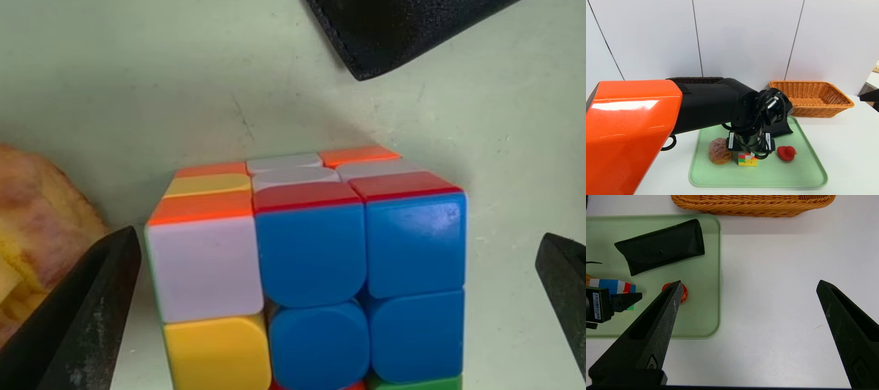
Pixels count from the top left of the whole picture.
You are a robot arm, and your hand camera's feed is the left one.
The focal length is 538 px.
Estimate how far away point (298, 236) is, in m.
0.092
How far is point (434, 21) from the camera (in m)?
0.120
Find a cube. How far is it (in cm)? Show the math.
Pixel: (309, 314)
Edges: (271, 354), (368, 344)
Apparent size = √((368 - 271)² + (354 - 344)²) = 98 px
True size ≈ 1.8 cm
Depth = focal length · true size / apparent size = 538 · 1.8 / 98 = 9.9 cm
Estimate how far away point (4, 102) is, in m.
0.130
